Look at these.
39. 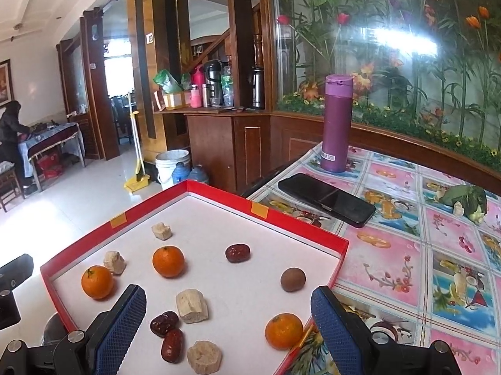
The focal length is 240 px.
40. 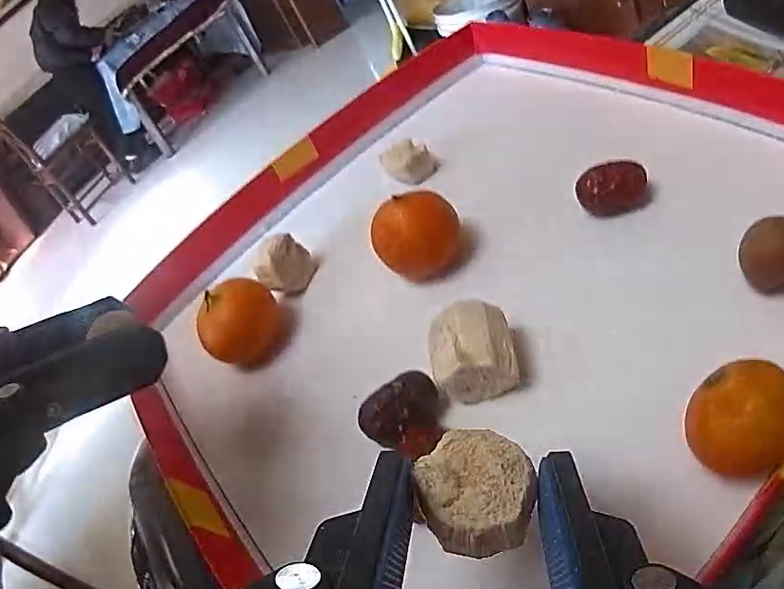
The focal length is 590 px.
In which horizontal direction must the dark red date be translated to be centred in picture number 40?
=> left
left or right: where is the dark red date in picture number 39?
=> left
